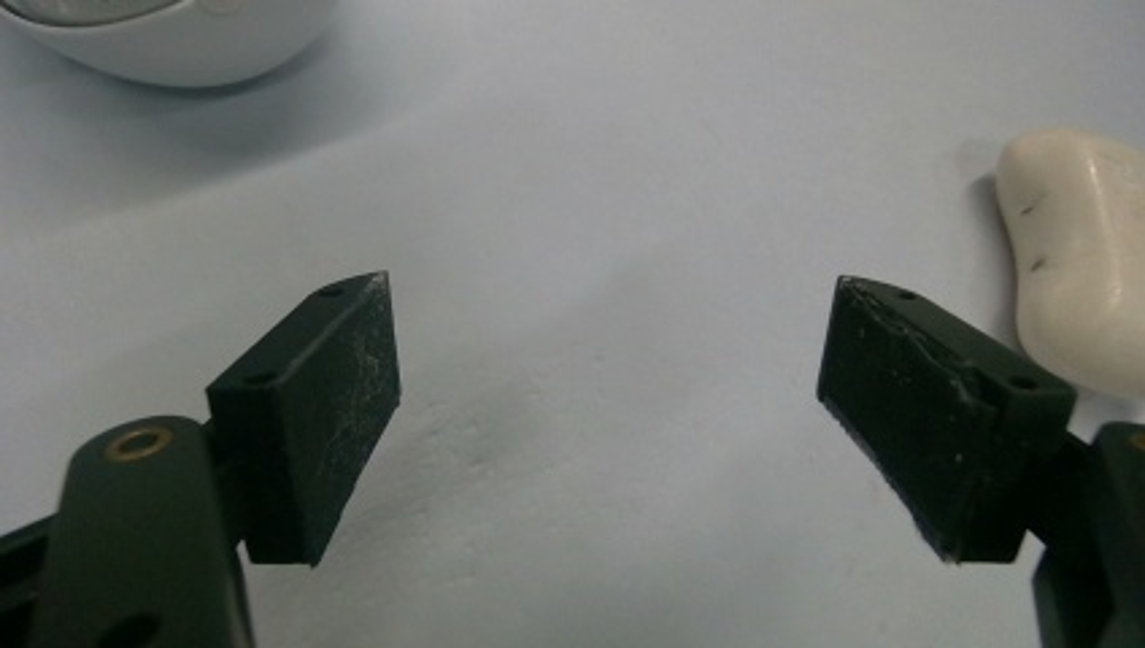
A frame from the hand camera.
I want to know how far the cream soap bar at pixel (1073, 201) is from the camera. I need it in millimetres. about 181 millimeters
